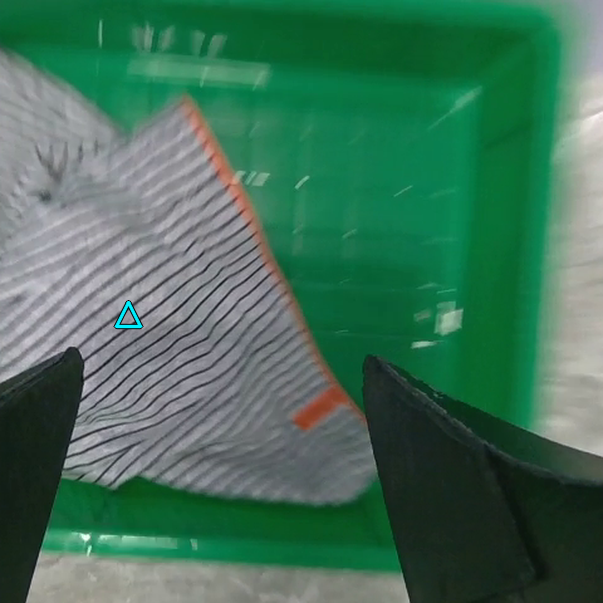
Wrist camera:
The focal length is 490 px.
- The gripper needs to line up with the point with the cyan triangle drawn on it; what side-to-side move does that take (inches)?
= 1.8 left
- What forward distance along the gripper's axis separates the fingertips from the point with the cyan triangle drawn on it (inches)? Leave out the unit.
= 2.3
